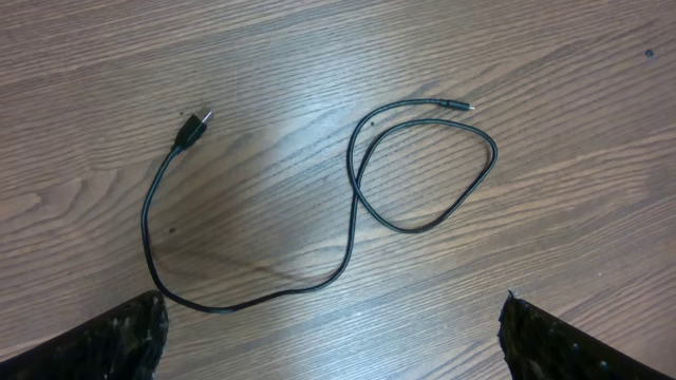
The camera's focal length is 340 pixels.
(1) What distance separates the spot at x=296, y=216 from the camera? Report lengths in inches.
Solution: 13.0 in
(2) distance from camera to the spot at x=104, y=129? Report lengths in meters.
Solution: 0.296 m
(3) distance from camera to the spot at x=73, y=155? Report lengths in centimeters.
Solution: 29.4 cm
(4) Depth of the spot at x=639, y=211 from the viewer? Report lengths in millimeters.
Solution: 394 mm
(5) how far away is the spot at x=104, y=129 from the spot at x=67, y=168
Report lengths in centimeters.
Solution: 4.6 cm
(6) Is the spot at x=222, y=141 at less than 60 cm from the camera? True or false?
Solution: true
